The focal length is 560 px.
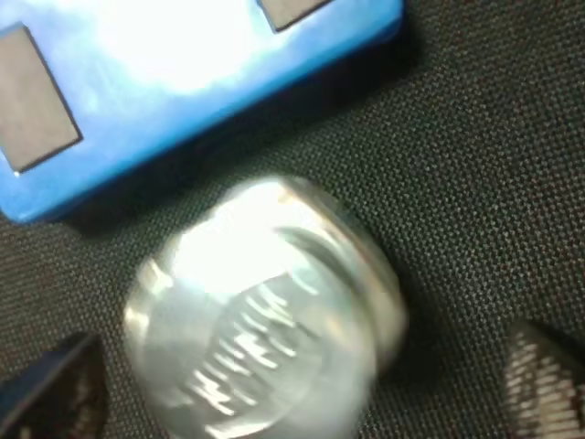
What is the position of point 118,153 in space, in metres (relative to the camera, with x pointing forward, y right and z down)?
(0.129, -0.041, -0.015)

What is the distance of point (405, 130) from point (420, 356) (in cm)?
5.8

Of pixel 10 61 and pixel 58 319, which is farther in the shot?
pixel 58 319

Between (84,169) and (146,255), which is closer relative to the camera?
(84,169)

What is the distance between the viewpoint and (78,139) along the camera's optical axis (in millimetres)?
129

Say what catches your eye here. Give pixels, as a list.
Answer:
- blurred bottle cap [266,311]

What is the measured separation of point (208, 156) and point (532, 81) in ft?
0.27

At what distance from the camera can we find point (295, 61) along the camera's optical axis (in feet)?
0.41

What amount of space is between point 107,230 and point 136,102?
0.138 feet

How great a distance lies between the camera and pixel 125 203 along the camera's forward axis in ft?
0.50

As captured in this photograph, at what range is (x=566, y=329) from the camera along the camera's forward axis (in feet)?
0.45

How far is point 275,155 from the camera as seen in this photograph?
14.6 centimetres

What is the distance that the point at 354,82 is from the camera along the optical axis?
142 mm

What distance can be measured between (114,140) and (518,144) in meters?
0.10

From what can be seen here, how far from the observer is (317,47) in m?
0.12

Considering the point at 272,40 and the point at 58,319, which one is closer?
the point at 272,40

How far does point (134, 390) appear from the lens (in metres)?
0.15

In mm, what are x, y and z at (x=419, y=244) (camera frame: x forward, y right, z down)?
(142, 32, 6)
